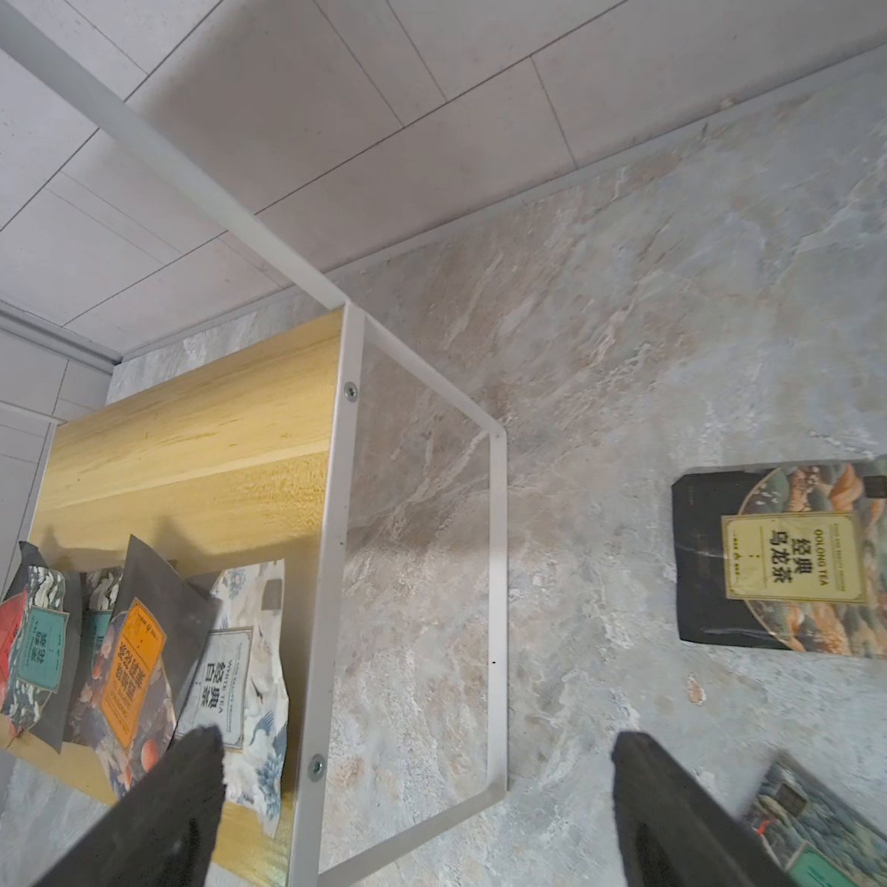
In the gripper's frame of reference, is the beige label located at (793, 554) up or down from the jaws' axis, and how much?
The TCP, moving up or down in the gripper's own frame to center on the beige label located at (793, 554), needs to go 0.051 m down.

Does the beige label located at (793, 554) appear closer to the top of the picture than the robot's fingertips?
Yes.

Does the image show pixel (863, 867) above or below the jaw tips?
Pixel (863, 867) appears below the jaw tips in the image.

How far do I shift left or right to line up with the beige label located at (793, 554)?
The off-center distance of the beige label located at (793, 554) from the gripper centerline is 0.175 m right.

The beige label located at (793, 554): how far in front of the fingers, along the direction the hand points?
The beige label located at (793, 554) lies ahead of the gripper tips, along the gripper axis, by 0.131 m.

